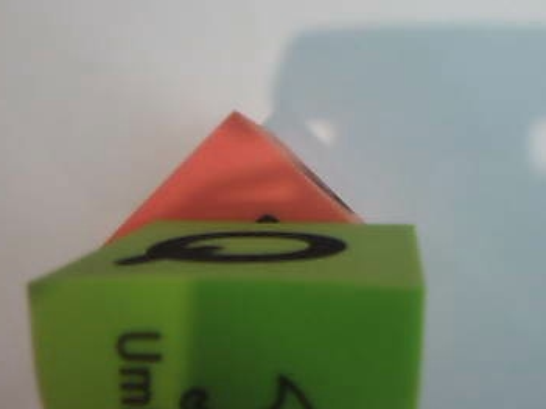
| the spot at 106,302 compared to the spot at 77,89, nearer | spot at 106,302 |
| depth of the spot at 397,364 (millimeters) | 91 |
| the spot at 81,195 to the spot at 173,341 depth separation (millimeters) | 121 |
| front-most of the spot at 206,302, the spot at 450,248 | spot at 206,302 |
